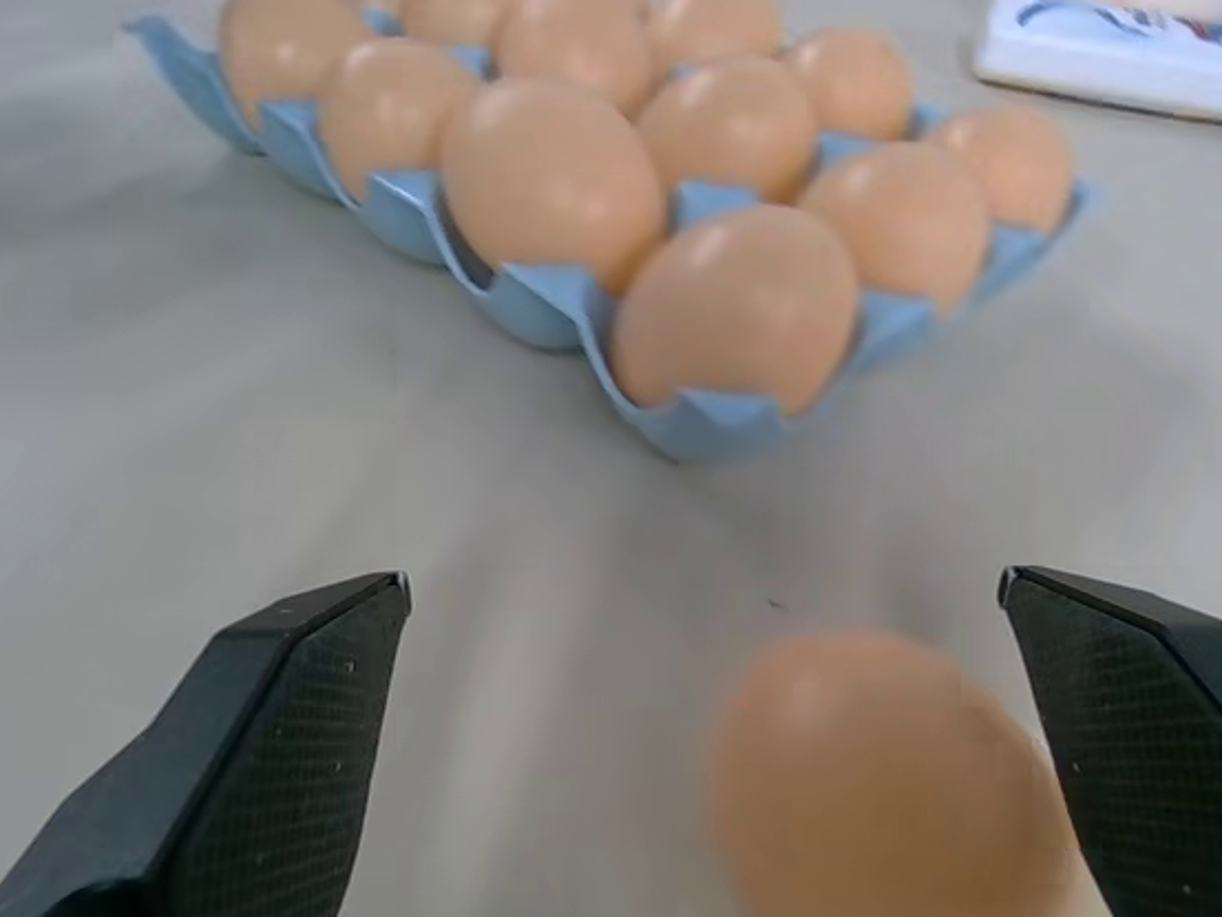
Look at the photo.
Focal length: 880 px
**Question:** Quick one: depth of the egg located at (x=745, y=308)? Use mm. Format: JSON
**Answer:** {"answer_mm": 157}

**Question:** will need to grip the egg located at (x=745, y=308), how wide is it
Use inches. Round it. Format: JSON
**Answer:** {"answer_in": 2}

